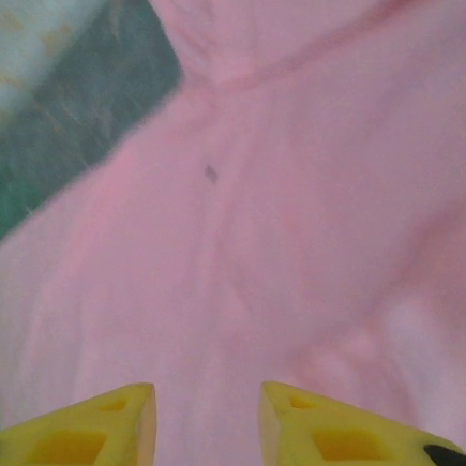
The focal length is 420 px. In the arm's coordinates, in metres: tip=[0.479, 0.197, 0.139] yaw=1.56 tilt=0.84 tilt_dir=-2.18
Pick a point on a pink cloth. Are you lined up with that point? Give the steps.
Pink cloth: at (321, 221)
Where the gripper would land if it went straight down: (391, 322)
Offset right in the image ~ -0.031 m
Offset up in the image ~ 0.045 m
Image right, in the arm's axes = (cos(yaw), sin(yaw)) = (cos(1.56), sin(1.56)) = (0.011, 1.000)
Image up, in the arm's axes = (-sin(yaw), cos(yaw)) = (-1.000, 0.011)
Move = offset right * image right + offset up * image up = -0.031 * (0.011, 1.000) + 0.045 * (-1.000, 0.011) = (-0.045, -0.031) m
Target = tip + move = (0.479, 0.197) + (-0.045, -0.031) = (0.434, 0.166) m
Distance to move = sqrt((-0.045)**2 + (-0.031)**2) = 0.055 m
Lined up (within 0.02 m)? 0.055 >= 0.02, so no
